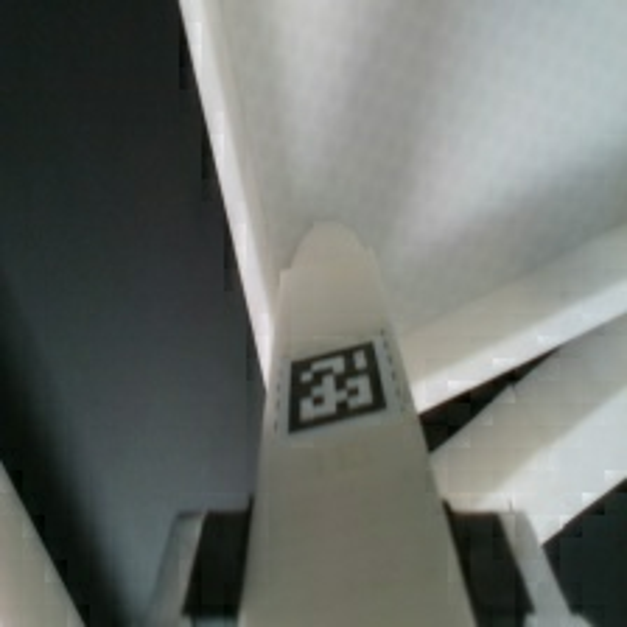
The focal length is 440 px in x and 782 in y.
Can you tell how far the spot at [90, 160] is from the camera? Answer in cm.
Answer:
Roughly 16.9 cm from the viewpoint.
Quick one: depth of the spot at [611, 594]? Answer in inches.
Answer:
Looks like 8.1 in.
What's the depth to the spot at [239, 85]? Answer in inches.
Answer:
About 6.4 in.
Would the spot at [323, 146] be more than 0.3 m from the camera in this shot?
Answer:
no
